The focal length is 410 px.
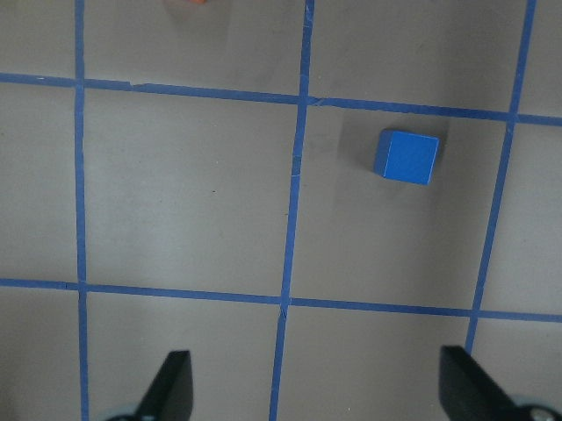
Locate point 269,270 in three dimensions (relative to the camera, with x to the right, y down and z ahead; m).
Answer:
(-0.017, 0.072, 0.492)

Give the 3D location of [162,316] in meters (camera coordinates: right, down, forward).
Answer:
(-0.148, 0.130, 0.502)

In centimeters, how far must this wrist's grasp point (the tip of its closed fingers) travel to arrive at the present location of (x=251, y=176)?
32.7

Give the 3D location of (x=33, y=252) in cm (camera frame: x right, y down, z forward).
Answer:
(-29.5, 4.9, 48.3)

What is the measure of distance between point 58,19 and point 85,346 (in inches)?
15.00

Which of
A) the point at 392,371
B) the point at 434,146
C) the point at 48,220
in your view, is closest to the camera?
the point at 434,146

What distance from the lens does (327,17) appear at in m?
0.436

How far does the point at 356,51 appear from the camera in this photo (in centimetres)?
44.4

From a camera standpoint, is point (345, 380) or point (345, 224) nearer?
point (345, 224)

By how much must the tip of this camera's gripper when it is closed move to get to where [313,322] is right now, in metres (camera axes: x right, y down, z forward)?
(0.027, 0.081, 0.347)

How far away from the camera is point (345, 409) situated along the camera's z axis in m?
0.532

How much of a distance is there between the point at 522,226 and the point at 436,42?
0.783 ft

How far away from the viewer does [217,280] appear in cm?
49.4

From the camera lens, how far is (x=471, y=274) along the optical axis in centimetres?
49.7

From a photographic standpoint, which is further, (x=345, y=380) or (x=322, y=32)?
(x=345, y=380)

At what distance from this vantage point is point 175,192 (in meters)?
0.471

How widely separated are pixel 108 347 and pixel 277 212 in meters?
0.272

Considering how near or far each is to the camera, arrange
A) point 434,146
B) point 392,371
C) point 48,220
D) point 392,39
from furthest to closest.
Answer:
point 392,371 > point 48,220 > point 392,39 > point 434,146

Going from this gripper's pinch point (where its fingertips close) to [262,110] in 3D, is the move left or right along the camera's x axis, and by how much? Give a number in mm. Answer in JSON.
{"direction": "left", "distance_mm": 35}

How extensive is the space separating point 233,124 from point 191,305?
0.225m

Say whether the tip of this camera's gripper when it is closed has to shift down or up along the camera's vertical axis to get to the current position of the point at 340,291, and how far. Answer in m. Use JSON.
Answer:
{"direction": "down", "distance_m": 0.042}

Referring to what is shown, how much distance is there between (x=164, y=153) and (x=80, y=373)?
0.303 m

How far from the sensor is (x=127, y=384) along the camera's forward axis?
521 millimetres

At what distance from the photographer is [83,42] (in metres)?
0.437

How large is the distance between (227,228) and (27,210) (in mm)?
232

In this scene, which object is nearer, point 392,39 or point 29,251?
point 392,39

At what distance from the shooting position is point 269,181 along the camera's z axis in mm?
471
